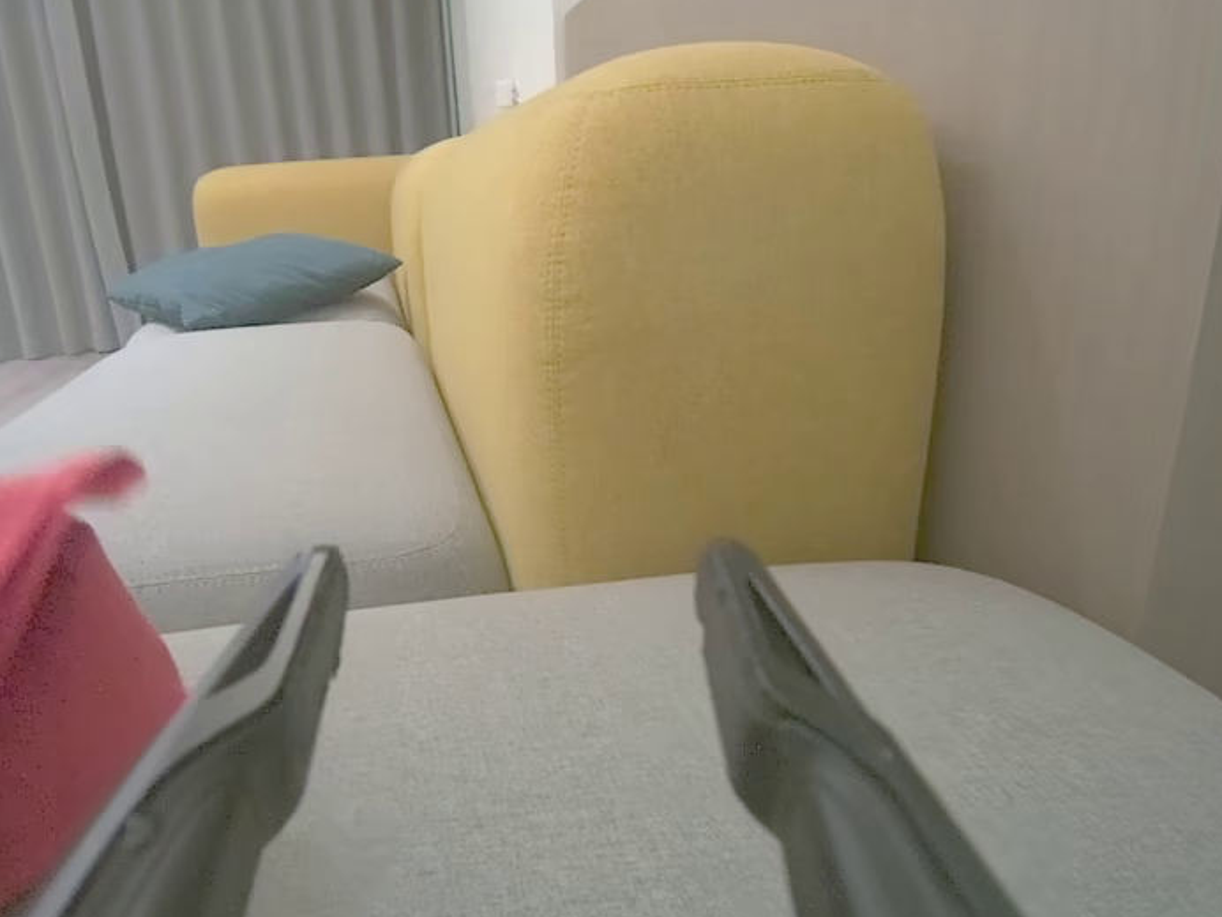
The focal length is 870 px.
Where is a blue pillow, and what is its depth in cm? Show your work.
Location: (246, 283)
Opposite edges: (128, 307), (388, 255)
Size in the image = sqrt((388 - 128)^2 + (307 - 255)^2) = 265 px
Real size ≈ 53.9 cm
Depth = focal length * real size / size in the image = 870 * 53.9 / 265 = 177.0 cm
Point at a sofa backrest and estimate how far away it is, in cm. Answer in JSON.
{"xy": [670, 234], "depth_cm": 55.1}
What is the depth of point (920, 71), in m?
0.640
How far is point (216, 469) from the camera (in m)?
0.768
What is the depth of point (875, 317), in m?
0.587
